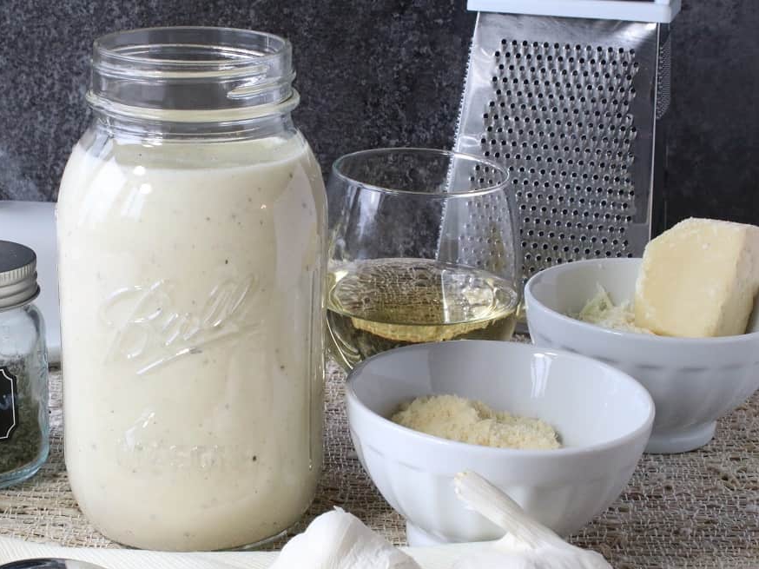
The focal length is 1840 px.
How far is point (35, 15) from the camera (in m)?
0.878
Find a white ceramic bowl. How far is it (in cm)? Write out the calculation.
Position in the image: (522, 474)
Opposite edges: (352, 430), (645, 437)
Span in the image = sqrt((645 - 352)^2 + (437 - 430)^2) = 293 px
Actual span ≈ 9.9 cm
Distance = focal length * actual span / span in the image = 1840 * 9.9 / 293 = 62.2 cm
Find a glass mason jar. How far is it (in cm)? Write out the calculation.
Position in the image: (191, 294)
Opposite edges: (191, 27), (195, 548)
Span in the image = sqrt((195 - 191)^2 + (548 - 27)^2) = 521 px
Actual span ≈ 17.2 cm
Distance = focal length * actual span / span in the image = 1840 * 17.2 / 521 = 60.7 cm
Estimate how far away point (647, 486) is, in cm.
69.0
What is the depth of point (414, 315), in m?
0.715
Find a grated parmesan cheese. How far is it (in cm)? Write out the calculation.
Position in the image: (474, 424)
Opposite edges: (399, 409), (557, 439)
Span in the image = sqrt((557 - 399)^2 + (439 - 409)^2) = 161 px
Actual span ≈ 5.6 cm
Distance = focal length * actual span / span in the image = 1840 * 5.6 / 161 = 64.0 cm
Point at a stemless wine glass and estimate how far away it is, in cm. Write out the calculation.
Position in the image: (419, 250)
Opposite edges: (348, 369), (465, 155)
Span in the image = sqrt((465 - 348)^2 + (369 - 155)^2) = 244 px
Actual span ≈ 9.6 cm
Distance = focal length * actual span / span in the image = 1840 * 9.6 / 244 = 72.4 cm
